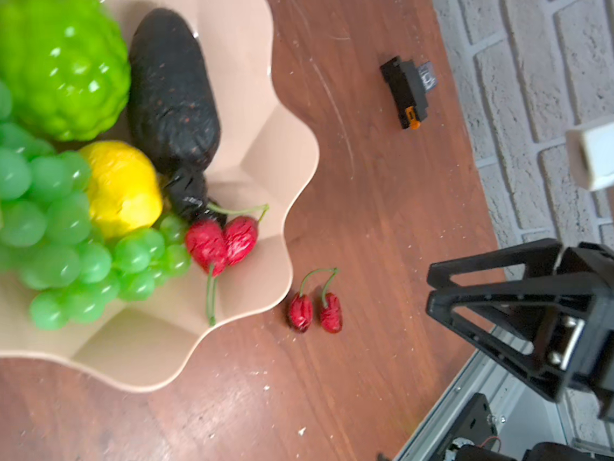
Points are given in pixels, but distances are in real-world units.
the spot at <566, 224> ↔ the spot at <413, 321> distance: 313 mm
depth order the spot at <279, 401> vs the spot at <413, 321> - farther: the spot at <413, 321>
camera proximity the spot at <410, 218> vs the spot at <68, 377>: the spot at <68, 377>
